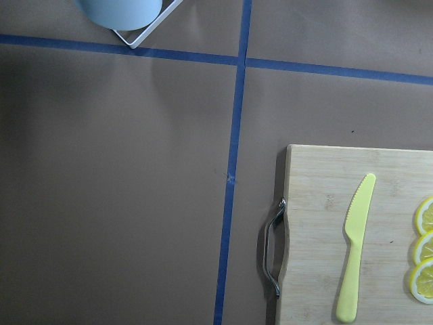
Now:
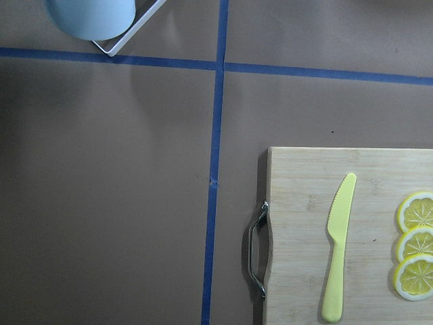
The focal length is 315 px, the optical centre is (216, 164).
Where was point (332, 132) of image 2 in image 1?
[352, 131]
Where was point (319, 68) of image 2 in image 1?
[341, 67]
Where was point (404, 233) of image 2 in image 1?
[421, 235]
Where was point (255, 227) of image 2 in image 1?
[271, 225]
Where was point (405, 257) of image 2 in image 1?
[422, 260]
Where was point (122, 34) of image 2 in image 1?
[146, 26]
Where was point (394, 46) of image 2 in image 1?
[417, 46]
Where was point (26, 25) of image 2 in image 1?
[48, 14]
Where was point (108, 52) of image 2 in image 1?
[130, 44]
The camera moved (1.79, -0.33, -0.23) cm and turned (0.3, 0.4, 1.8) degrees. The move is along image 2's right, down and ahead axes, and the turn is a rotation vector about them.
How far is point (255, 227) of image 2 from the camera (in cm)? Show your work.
Same point in image 1: (271, 225)
Lens distortion: small
Without the rotation = (271, 225) rotated by (-0.3, -0.4, -1.8) degrees = (271, 225)
Parallax in x = 271 - 255 = 16 px
Pixels from centre = 271 - 216 = 55 px
Depth = (focal length * move right - pixels from centre * move ahead) / parallax = (315 * 1.79 - 55 * (-0.23)) / 16 = (563.85 - (-12.65)) / 16 = 576.5 / 16 = 36.0 cm
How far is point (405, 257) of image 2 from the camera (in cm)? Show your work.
Same point in image 1: (422, 260)
Lens distortion: small
Without the rotation = (422, 260) rotated by (-0.3, -0.4, -1.8) degrees = (422, 255)
Parallax in x = 422 - 405 = 17 px
Pixels from centre = 422 - 216 = 206 px
Depth = (focal length * move right - pixels from centre * move ahead) / parallax = (315 * 1.79 - 206 * (-0.23)) / 17 = (563.85 - (-47.38)) / 17 = 611.23 / 17 = 36.0 cm
